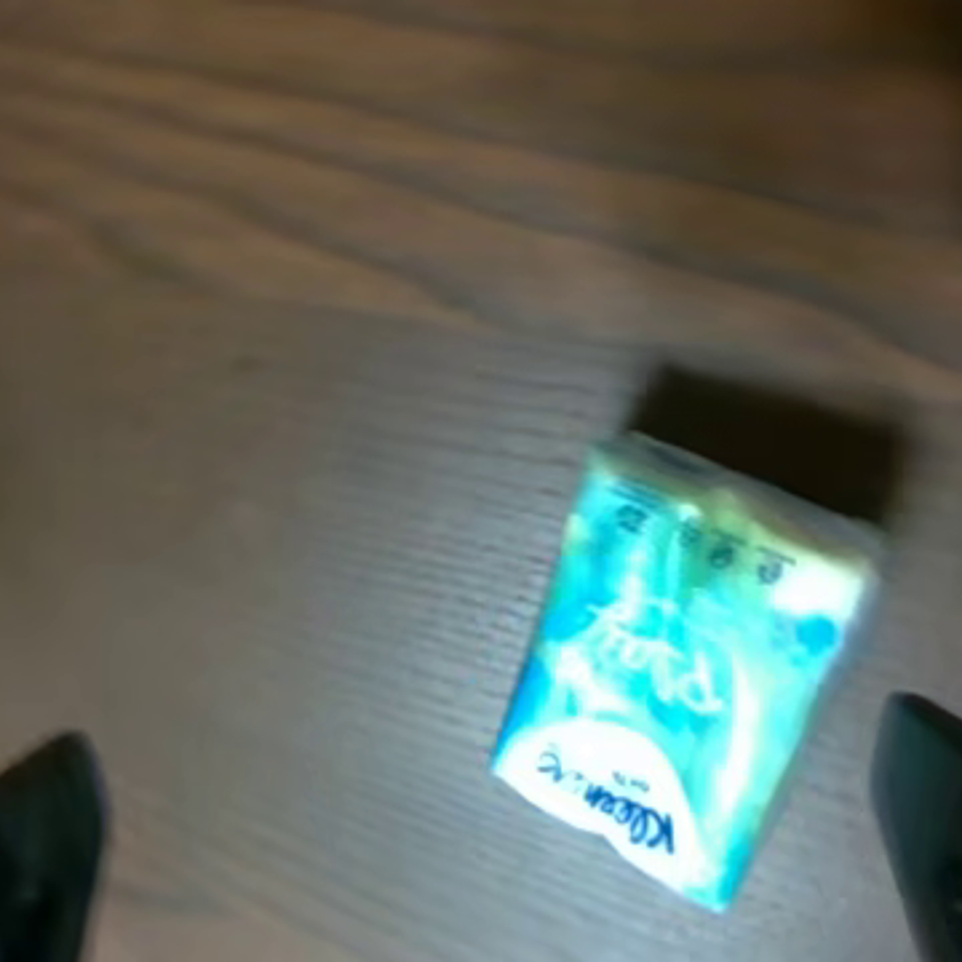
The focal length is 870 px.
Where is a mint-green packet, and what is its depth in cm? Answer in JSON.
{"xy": [717, 573], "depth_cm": 14.0}
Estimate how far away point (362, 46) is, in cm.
17.5
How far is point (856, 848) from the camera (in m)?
0.174
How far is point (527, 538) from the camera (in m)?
0.186
